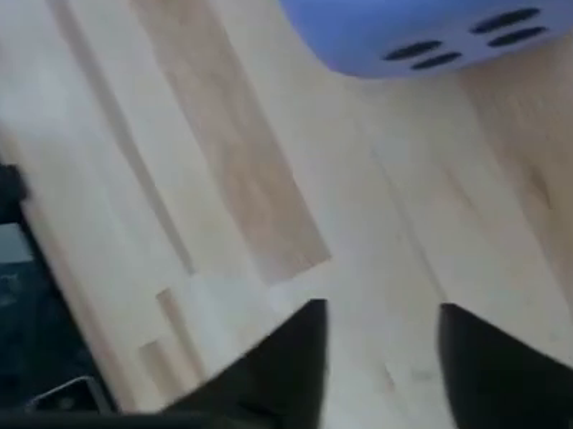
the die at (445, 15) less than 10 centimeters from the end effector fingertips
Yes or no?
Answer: Yes.
